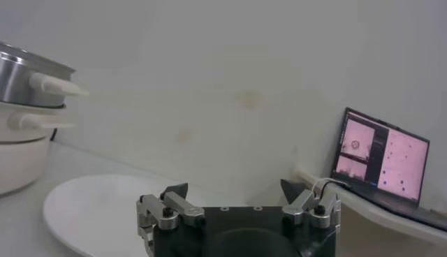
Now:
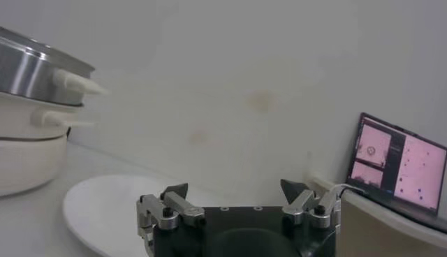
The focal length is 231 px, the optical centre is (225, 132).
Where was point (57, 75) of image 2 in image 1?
[34, 78]
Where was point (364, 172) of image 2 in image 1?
[348, 166]
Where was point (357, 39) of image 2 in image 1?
[340, 35]
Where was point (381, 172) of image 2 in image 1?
[365, 166]
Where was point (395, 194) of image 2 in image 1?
[378, 186]
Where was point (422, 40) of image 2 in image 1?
[404, 36]
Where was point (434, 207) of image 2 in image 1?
[416, 197]
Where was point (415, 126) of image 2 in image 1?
[398, 120]
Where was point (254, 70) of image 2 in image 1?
[239, 68]
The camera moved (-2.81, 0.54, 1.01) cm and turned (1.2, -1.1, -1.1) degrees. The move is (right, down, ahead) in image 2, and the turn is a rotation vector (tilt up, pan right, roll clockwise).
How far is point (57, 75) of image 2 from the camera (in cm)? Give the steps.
Same point in image 1: (34, 78)
Lens distortion: small
Without the rotation = (34, 78) rotated by (-1.2, 1.1, 1.1) degrees = (43, 80)
Disparity in x = 43 - 57 = -14 px
Pixels from centre = 43 - 225 = -182 px
Depth = (focal length * move right - pixels from centre * move ahead) / disparity = (231 * (-2.81) - (-182) * 1.01) / (-14) = (-649.11 - (-183.82)) / (-14) = -465.29 / (-14) = 33.2 cm
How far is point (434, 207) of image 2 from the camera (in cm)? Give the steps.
Same point in image 1: (416, 197)
Lens distortion: small
Without the rotation = (416, 197) rotated by (-1.2, 1.1, 1.1) degrees = (423, 207)
Disparity in x = 423 - 434 = -11 px
Pixels from centre = 423 - 225 = 198 px
Depth = (focal length * move right - pixels from centre * move ahead) / disparity = (231 * (-2.81) - 198 * 1.01) / (-11) = (-649.11 - 199.98) / (-11) = -849.09 / (-11) = 77.2 cm
